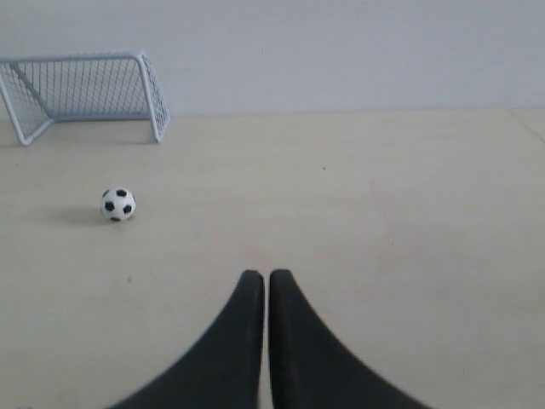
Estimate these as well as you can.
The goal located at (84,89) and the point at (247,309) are 25.5 in apart.
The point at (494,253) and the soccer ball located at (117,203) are 14.7 in apart.
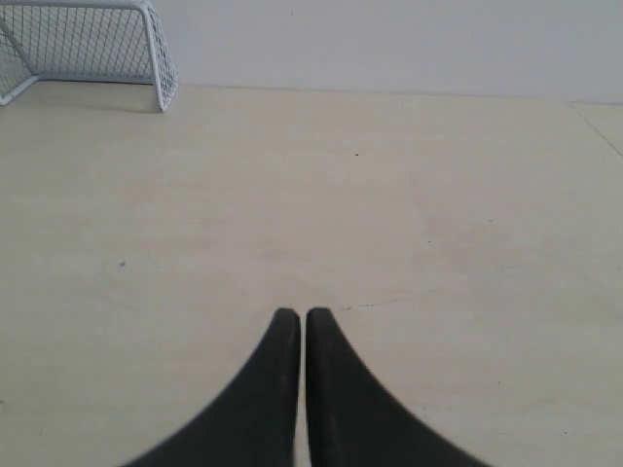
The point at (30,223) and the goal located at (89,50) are 12.2 in apart.
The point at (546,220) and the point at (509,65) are 10.9 in apart.
